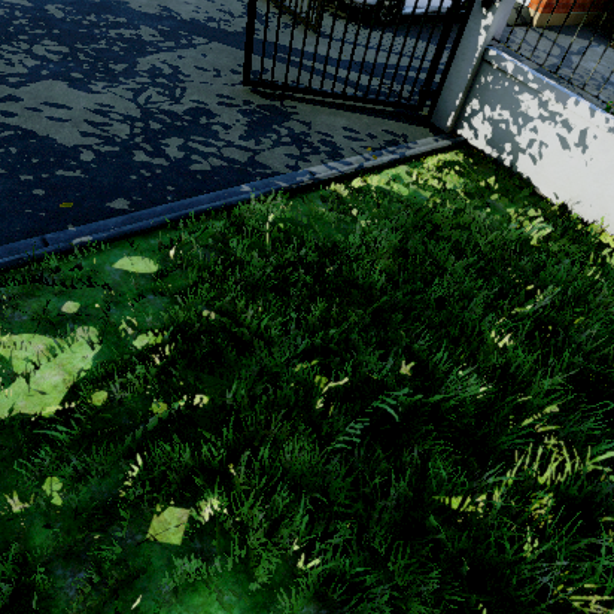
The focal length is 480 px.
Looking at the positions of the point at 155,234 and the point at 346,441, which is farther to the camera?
the point at 155,234

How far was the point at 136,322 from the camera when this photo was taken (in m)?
3.68

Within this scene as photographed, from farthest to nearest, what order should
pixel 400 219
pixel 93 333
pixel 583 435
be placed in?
1. pixel 400 219
2. pixel 93 333
3. pixel 583 435

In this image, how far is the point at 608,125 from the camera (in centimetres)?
511

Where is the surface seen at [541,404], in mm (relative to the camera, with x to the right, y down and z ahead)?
(1799, 739, 3509)

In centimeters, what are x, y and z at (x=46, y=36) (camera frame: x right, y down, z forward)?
(-335, -354, 642)

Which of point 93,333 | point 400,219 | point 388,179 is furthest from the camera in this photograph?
point 388,179

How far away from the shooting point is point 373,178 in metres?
5.66

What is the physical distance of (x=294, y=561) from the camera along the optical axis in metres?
2.81

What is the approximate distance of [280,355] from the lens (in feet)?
12.0

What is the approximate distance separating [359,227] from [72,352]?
2.89m

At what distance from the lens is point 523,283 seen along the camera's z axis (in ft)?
15.1

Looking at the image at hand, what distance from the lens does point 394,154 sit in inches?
237

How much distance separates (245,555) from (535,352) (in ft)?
9.18

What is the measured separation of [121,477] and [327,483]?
1225 millimetres

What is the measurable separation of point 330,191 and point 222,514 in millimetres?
3599

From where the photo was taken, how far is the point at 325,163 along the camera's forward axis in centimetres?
570

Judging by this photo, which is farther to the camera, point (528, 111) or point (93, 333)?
point (528, 111)

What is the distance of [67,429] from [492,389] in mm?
2883

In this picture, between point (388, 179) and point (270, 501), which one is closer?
point (270, 501)

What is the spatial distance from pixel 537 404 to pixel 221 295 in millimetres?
2606

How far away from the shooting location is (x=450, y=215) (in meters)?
5.17

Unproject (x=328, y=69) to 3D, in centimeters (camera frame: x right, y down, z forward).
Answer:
(37, -384, 748)
